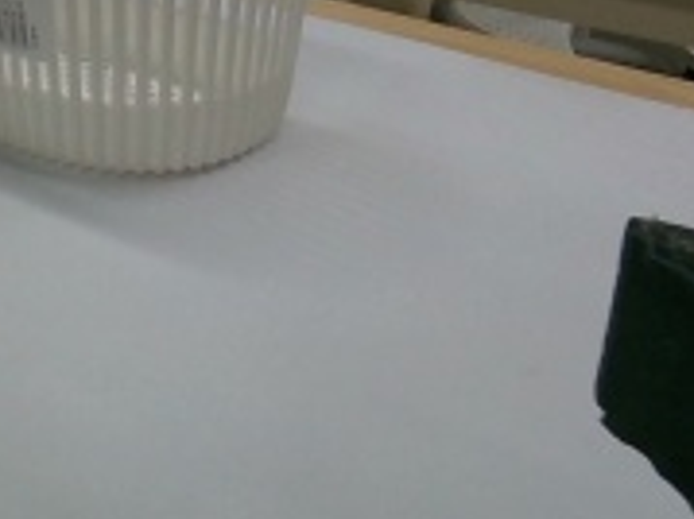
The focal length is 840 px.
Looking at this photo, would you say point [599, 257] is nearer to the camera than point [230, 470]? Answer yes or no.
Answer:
no
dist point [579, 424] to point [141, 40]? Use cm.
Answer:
roughly 17.1 cm
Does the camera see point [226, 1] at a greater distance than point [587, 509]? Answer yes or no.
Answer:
yes
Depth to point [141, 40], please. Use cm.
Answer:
roughly 26.7 cm
